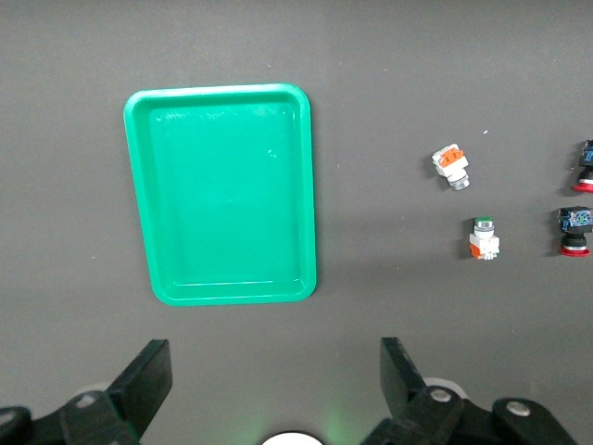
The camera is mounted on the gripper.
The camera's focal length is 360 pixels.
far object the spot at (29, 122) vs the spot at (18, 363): The spot at (18, 363).
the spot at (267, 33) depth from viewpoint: 502 millimeters.
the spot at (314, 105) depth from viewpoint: 528 millimeters.
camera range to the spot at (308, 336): 632 millimeters.
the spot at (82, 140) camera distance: 540 millimeters.
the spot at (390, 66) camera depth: 514 millimeters.
